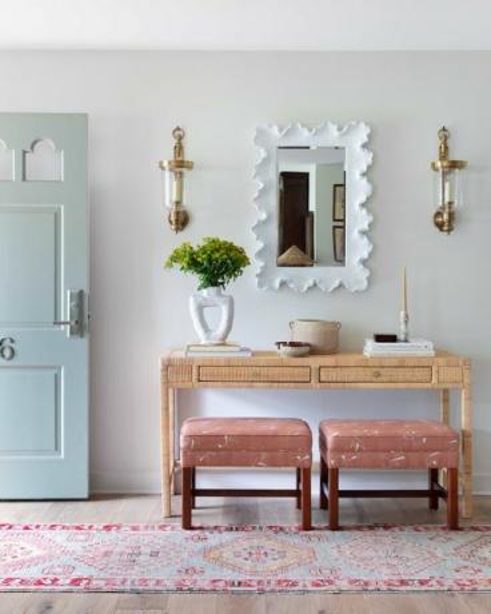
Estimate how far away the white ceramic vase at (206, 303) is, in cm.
410.5
